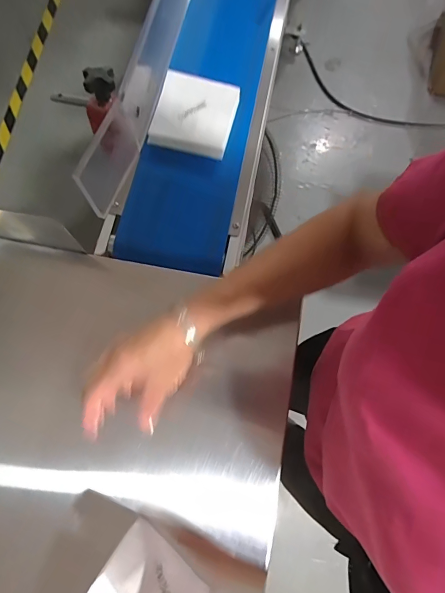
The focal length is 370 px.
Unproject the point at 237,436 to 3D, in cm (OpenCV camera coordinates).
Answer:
(3.6, 34.8, 90.8)

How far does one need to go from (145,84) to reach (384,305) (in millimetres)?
481

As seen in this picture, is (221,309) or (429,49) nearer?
(221,309)

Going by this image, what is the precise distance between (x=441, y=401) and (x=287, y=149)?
1.506m

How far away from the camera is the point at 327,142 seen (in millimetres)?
1587

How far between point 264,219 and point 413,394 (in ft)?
4.346

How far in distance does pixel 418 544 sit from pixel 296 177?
1.497 metres

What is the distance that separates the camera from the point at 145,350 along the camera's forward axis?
1.157 feet

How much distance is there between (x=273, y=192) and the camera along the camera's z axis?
56.16 inches

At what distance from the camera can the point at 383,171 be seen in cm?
154.6

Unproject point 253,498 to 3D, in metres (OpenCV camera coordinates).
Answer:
(0.075, 0.495, 0.894)

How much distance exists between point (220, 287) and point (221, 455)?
24.26 inches

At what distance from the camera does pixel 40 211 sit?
5.256ft

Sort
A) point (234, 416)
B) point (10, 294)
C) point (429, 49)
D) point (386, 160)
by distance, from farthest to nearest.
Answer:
1. point (429, 49)
2. point (386, 160)
3. point (234, 416)
4. point (10, 294)

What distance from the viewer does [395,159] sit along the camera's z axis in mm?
1549

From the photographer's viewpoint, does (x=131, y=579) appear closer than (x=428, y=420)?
No

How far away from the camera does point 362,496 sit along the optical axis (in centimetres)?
25.3

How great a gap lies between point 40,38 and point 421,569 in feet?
7.251

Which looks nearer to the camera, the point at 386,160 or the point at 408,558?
the point at 408,558

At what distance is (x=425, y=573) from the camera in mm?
202

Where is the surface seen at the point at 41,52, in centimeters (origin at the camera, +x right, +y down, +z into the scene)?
(-83.8, -113.1, 169.8)

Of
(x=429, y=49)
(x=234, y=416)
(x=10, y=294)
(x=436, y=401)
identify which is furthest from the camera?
(x=429, y=49)

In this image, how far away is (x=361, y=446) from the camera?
25.2cm
